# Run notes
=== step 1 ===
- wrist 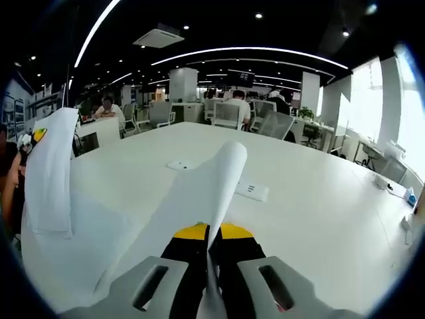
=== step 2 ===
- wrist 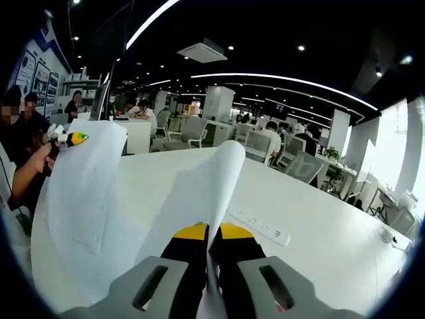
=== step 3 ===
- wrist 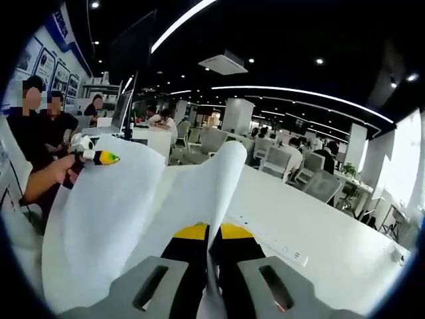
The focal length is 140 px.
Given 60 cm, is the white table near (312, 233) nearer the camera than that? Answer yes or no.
Yes.
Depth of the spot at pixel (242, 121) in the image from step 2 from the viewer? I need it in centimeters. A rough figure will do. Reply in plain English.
Roughly 370 cm.
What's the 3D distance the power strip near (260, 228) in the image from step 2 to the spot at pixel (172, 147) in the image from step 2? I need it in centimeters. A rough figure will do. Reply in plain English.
They're about 202 cm apart.
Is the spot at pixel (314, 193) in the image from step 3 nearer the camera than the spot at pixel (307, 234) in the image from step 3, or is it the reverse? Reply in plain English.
the spot at pixel (307, 234) in the image from step 3
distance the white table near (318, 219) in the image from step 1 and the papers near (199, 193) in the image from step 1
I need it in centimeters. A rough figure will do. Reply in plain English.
The distance is about 29 cm.
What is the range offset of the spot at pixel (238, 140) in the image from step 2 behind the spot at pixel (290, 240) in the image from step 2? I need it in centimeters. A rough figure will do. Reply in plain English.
The spot at pixel (238, 140) in the image from step 2 is farther by 332 cm.
